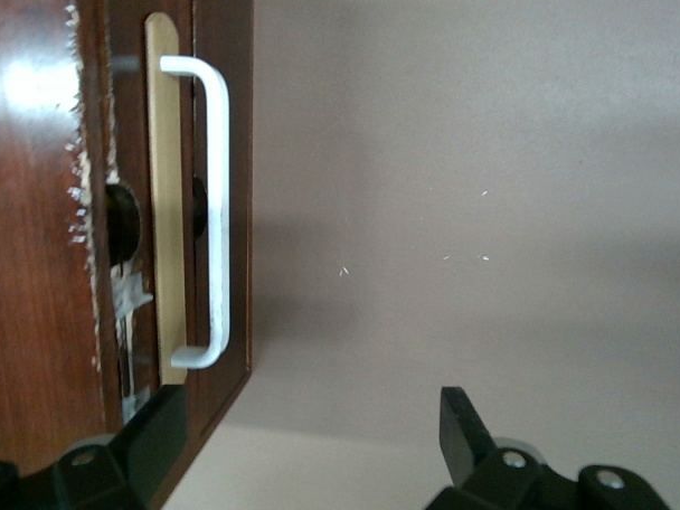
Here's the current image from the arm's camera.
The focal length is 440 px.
(1) Are the gripper fingertips closer than 0.3 m to the handle? Write 1 for yes and 0 for no.
Solution: 1
